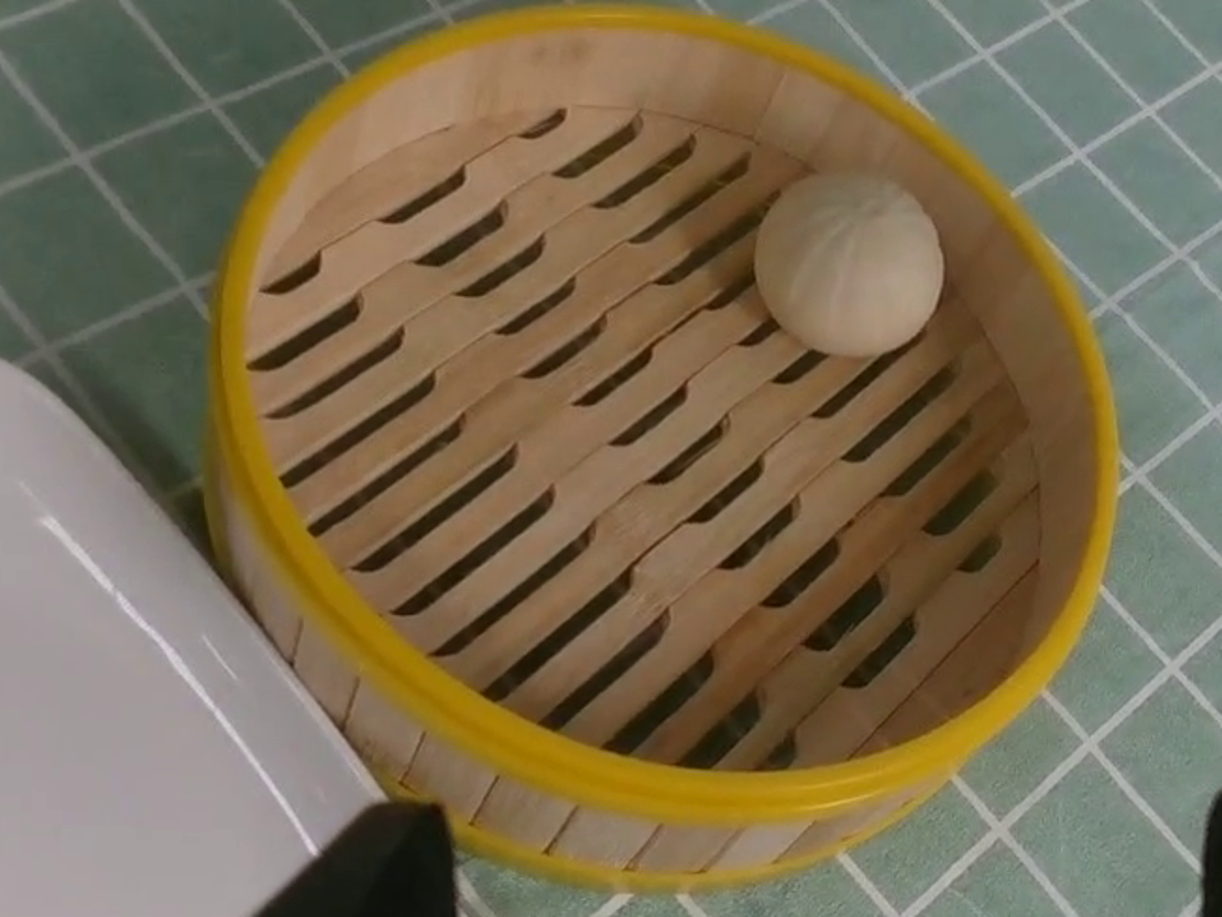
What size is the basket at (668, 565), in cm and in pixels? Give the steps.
Real span: about 22.2 cm
Edges: (354, 77), (940, 784)
Apparent span = sqrt((940 - 354)^2 + (784 - 77)^2) = 918 px
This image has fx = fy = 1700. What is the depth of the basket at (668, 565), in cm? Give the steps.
Depth = focal length * real span / apparent span = 1700 * 22.2 / 918 = 41.1 cm
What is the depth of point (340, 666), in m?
0.36
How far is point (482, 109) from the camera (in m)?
0.47
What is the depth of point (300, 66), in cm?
50.1
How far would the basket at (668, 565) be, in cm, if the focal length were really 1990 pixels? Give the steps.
Depth = focal length * real span / apparent span = 1990 * 22.2 / 918 = 48.1 cm
